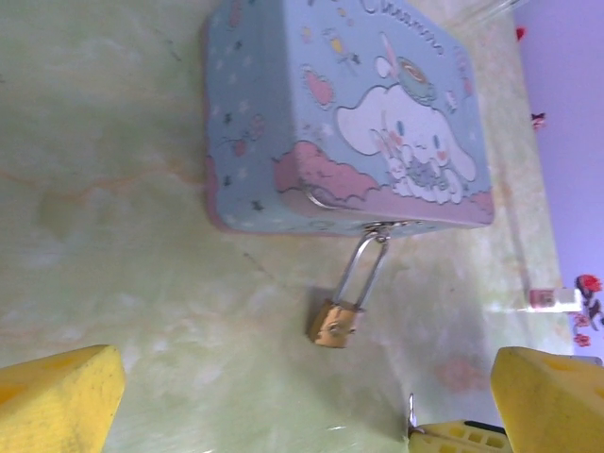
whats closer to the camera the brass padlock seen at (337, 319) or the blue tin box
blue tin box
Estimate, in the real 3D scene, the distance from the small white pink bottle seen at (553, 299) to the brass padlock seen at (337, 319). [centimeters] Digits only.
35.3
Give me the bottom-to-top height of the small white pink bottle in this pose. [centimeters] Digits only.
5.2
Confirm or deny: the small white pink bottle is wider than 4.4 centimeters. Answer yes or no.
no
